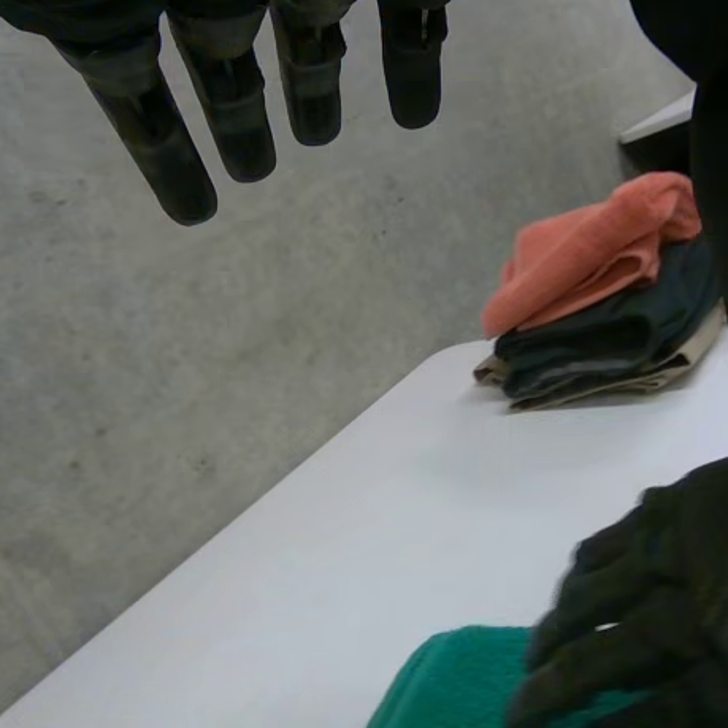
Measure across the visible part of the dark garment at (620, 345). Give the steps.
Physical span: about 6.9 cm
Opposite edges: (598, 303), (635, 372)
Span in the image = sqrt((635 - 598)^2 + (372 - 303)^2) = 78 px
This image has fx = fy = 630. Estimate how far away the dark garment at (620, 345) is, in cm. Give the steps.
Depth = focal length * physical span / span in the image = 630 * 6.9 / 78 = 55.7 cm
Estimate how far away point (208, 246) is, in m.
0.749
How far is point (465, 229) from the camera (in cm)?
112.3
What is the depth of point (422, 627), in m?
0.411
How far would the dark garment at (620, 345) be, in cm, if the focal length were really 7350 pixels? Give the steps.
Depth = focal length * physical span / span in the image = 7350 * 6.9 / 78 = 650.2 cm
